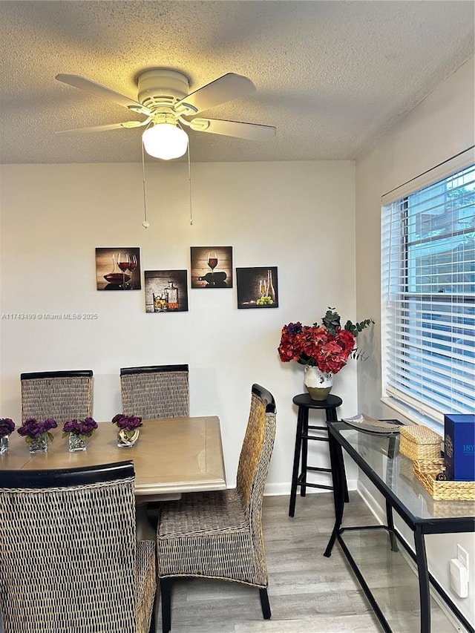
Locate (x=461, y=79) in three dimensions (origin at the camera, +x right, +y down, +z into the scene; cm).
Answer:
(96, -102, 190)

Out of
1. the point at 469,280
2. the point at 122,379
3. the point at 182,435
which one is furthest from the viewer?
the point at 122,379

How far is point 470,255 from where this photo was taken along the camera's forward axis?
1940 millimetres

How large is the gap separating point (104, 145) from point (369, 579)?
2986 mm

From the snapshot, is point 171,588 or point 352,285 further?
point 352,285

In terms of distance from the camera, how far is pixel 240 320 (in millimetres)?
3336

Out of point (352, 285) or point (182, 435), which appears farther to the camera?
point (352, 285)

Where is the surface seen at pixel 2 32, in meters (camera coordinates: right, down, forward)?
(-0.84, -1.02, 1.58)

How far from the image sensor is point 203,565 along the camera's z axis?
2014 millimetres

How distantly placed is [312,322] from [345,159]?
4.08 ft

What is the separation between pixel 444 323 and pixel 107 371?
2.31 metres

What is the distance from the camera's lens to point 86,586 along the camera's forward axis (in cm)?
150

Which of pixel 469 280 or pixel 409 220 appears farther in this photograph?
pixel 409 220

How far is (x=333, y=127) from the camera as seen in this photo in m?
2.61

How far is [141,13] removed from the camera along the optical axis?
4.89 ft

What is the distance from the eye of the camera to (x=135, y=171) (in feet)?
10.6

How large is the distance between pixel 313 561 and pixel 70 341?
220 cm

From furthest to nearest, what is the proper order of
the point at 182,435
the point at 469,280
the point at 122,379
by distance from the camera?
the point at 122,379 → the point at 182,435 → the point at 469,280

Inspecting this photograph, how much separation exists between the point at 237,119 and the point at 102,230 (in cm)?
136

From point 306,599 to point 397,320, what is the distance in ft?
5.41

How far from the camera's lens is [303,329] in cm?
309

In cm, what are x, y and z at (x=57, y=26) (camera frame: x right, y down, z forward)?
(-63, -102, 155)

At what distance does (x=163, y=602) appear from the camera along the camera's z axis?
203 centimetres
